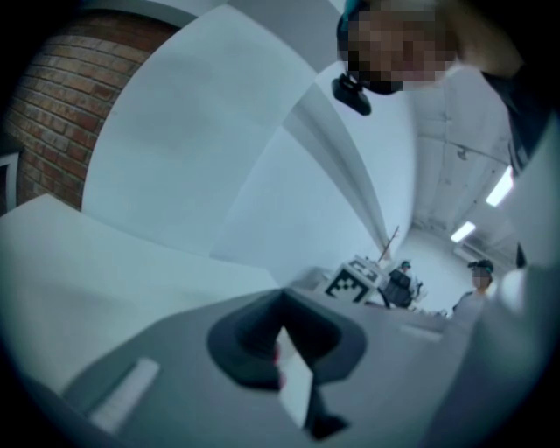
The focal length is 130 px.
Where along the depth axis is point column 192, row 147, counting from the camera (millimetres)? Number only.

247

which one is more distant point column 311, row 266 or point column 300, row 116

point column 311, row 266

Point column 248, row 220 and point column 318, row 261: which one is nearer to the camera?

point column 248, row 220

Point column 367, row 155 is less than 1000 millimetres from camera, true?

Yes

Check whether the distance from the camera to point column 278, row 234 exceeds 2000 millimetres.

No

